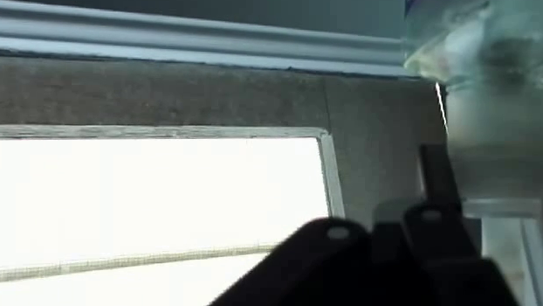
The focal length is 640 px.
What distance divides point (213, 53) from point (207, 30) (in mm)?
13

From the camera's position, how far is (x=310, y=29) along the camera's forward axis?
0.252 meters

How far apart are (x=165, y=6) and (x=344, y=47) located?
0.073m

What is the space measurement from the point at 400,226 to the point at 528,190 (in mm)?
37

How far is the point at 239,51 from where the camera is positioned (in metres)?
0.254

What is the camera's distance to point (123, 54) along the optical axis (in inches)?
9.63

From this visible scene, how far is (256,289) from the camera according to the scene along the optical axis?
0.348ft

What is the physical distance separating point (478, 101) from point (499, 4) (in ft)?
0.086

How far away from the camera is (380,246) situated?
0.409 feet

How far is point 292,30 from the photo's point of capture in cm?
25.1

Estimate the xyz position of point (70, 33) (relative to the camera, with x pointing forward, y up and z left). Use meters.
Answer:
(0.231, 0.041, 0.067)

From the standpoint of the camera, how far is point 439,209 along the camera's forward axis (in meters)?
0.126

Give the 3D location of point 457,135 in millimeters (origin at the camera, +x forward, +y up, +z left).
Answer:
(149, 4, -45)

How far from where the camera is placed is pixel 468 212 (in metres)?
0.148

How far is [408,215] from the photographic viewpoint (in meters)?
0.126

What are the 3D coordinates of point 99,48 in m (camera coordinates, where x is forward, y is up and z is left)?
(0.239, 0.037, 0.060)
